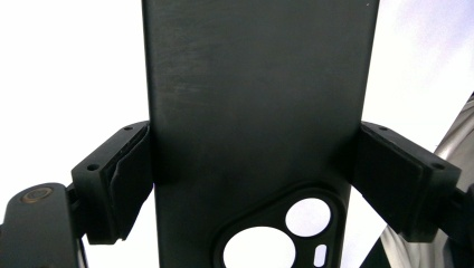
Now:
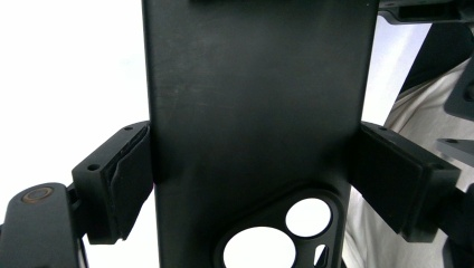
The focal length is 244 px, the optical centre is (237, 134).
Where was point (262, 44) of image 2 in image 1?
moved
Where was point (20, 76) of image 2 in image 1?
[132, 28]
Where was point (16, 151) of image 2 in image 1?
[114, 93]
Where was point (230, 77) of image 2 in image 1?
moved
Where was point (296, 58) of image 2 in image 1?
moved
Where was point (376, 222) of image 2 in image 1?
hidden
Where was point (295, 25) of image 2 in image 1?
moved
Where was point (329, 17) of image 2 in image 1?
moved
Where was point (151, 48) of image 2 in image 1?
on the gripper
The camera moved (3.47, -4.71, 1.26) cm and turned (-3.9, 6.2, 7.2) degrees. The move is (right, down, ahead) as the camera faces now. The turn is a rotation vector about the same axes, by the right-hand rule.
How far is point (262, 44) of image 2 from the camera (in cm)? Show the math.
Same point in image 1: it moved, so can't triangulate
Depth by eye ≈ 7.2 cm
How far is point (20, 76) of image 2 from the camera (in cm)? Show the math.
Same point in image 1: (132, 28)
Lens distortion: small
With the camera's turn undone = (132, 28) rotated by (3.9, -6.2, -7.2) degrees = (80, 18)
Disparity in x = 80 - 20 = 60 px
Pixels from centre = 80 - 237 = -157 px
Depth = (focal length * move right - pixels from centre * move ahead) / disparity = (244 * 3.47 - (-157) * 1.26) / 60 = (846.68 - (-197.82)) / 60 = 1044.5 / 60 = 17.4 cm
